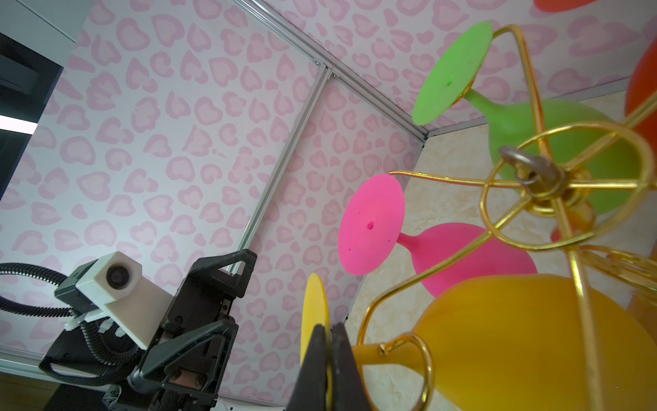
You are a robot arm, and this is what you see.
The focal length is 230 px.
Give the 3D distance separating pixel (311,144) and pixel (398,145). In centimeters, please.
Straight line: 31.9 centimeters.

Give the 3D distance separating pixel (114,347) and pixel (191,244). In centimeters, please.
Straight line: 47.4 centimeters.

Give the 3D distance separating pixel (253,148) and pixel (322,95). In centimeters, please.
Straight line: 26.8 centimeters.

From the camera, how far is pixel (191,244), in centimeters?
Roughly 67.5 centimeters from the viewpoint.

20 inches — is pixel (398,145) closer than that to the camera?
No.

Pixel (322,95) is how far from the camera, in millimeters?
I'd say 724 millimeters.

